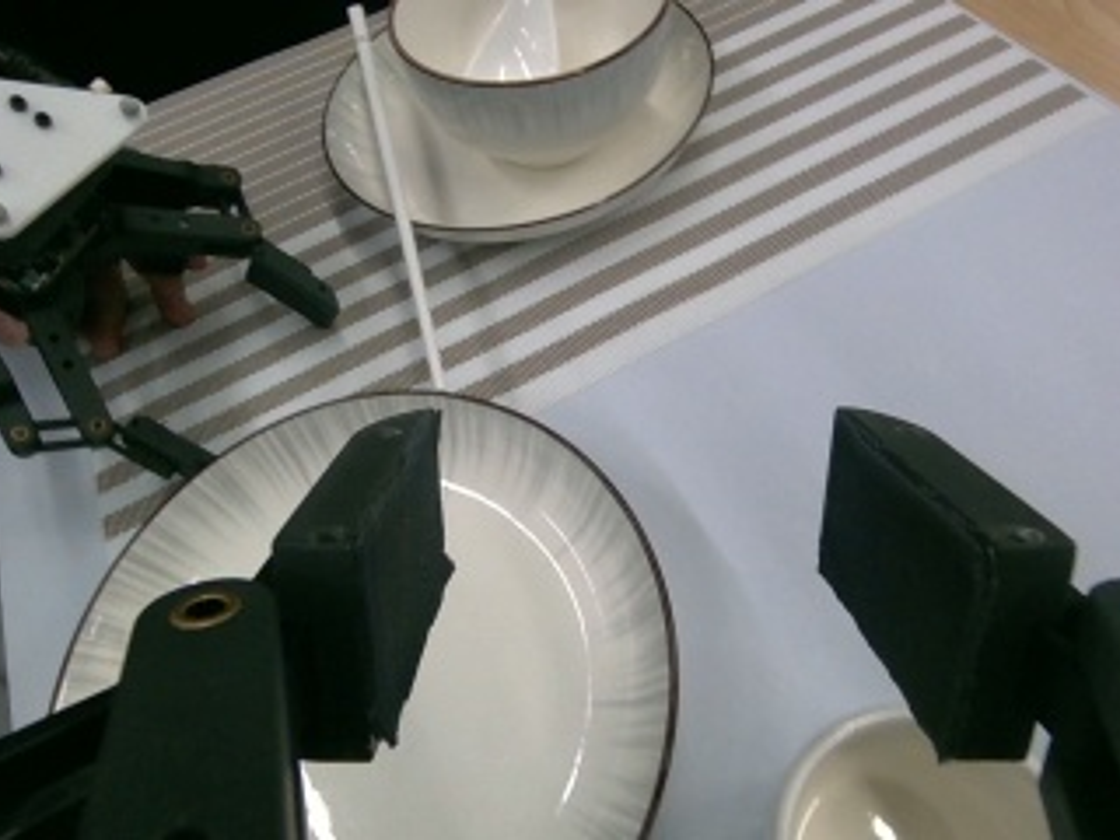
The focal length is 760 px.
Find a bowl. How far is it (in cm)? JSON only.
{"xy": [533, 43], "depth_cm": 33.9}
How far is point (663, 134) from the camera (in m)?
0.33
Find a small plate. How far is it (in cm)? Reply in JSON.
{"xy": [477, 201], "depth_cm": 34.6}
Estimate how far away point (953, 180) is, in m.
0.32
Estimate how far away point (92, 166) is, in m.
0.23
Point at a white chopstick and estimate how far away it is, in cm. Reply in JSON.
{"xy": [407, 243], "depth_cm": 29.2}
